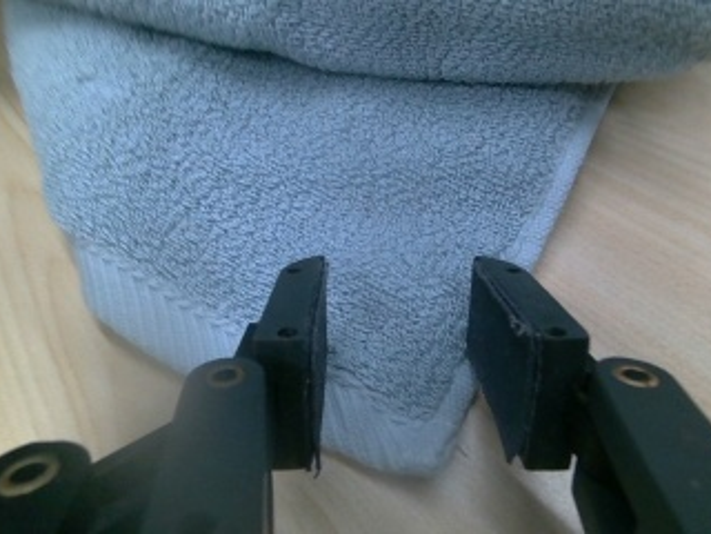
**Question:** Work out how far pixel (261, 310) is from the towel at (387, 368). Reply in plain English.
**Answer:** approx 3.1 cm

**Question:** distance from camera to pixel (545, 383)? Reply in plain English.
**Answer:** That's 6.9 cm.

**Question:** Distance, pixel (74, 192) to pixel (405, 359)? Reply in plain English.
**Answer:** Approximately 10.9 cm.

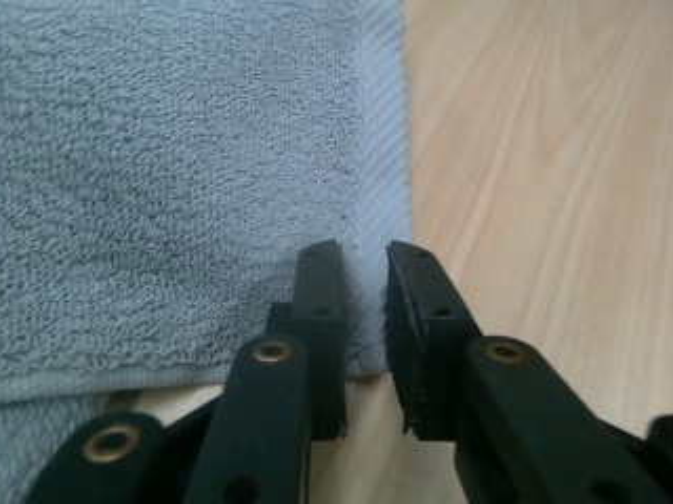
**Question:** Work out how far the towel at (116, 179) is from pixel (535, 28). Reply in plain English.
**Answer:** approx 19.2 cm

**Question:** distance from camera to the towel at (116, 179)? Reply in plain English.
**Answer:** That's 10.7 cm.

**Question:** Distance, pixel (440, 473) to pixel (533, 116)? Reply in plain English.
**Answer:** Approximately 13.4 cm.

